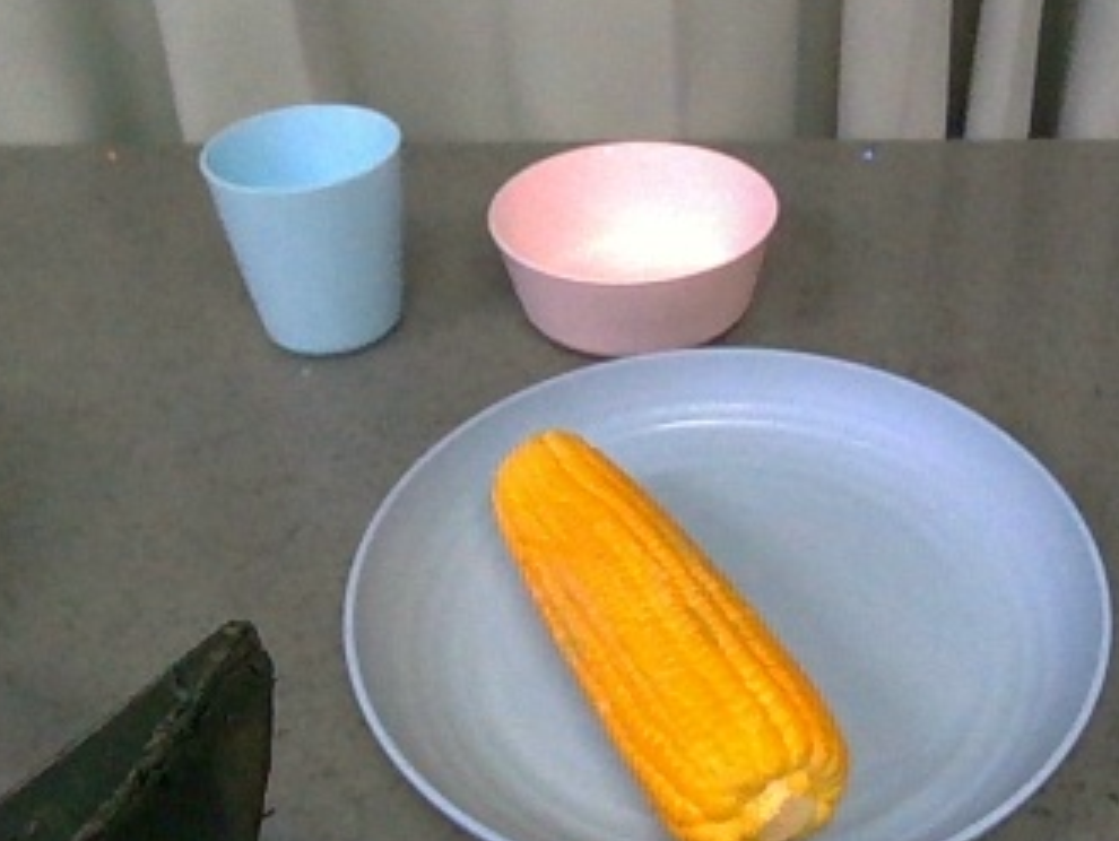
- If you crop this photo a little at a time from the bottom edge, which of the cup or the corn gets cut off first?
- the corn
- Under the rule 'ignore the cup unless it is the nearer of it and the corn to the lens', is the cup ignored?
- yes
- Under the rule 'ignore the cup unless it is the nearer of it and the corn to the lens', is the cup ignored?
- yes
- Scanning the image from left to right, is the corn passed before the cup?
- no
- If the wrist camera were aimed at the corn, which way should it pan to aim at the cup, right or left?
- left
